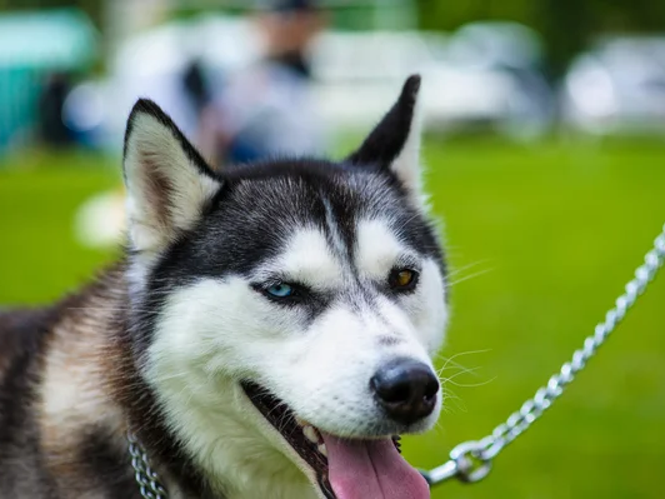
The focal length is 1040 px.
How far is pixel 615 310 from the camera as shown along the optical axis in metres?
3.52

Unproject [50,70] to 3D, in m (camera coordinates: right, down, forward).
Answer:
(-7.01, -4.44, 25.86)

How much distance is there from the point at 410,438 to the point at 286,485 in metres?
2.27

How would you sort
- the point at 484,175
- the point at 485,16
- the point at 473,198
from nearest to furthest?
1. the point at 473,198
2. the point at 484,175
3. the point at 485,16

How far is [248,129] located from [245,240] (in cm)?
367

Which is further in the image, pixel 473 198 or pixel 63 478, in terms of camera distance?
pixel 473 198

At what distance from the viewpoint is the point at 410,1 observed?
49.5 m

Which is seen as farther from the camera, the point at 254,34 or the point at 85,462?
the point at 254,34

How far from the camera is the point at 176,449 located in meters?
3.01

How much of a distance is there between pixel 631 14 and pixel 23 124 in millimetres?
30734

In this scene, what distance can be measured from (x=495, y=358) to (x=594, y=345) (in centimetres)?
337

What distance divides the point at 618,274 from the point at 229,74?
13.3ft

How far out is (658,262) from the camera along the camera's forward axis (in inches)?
140

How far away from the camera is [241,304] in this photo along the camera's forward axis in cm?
291

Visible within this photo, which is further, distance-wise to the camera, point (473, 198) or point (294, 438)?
point (473, 198)

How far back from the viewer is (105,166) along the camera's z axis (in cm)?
2101

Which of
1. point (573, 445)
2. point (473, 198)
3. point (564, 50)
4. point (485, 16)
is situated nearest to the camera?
point (573, 445)

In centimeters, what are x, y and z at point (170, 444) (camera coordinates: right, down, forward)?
(-47, 56, 301)

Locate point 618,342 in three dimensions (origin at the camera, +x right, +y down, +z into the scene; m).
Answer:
(2.05, 0.66, 7.45)

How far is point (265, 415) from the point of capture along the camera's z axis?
2.91 metres

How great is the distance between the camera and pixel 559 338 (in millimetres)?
7430

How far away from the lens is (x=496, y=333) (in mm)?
7608

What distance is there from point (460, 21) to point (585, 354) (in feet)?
156
